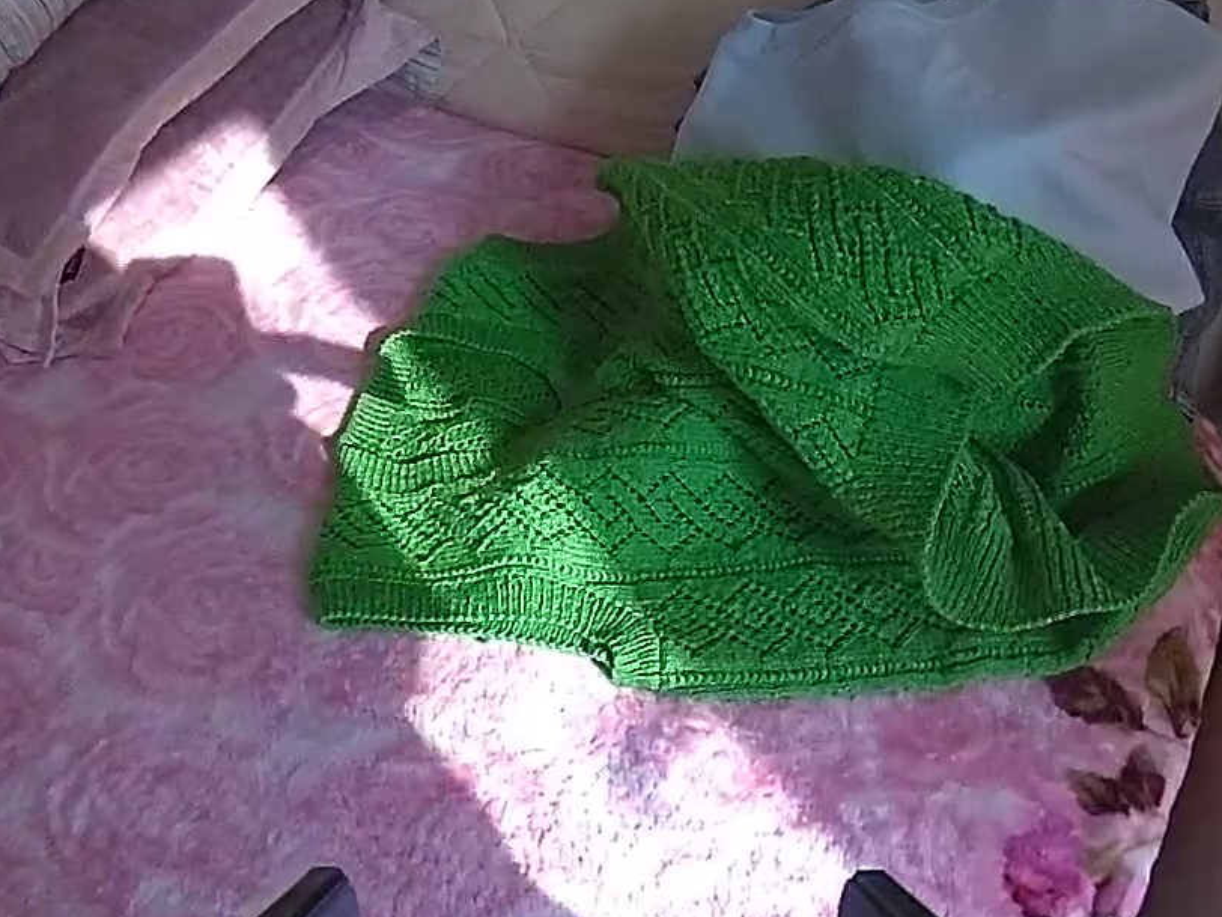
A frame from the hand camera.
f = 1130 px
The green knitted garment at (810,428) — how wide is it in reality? 30.0 cm
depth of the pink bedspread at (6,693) 53.7 cm
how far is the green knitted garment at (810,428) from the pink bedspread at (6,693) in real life 45.6 cm
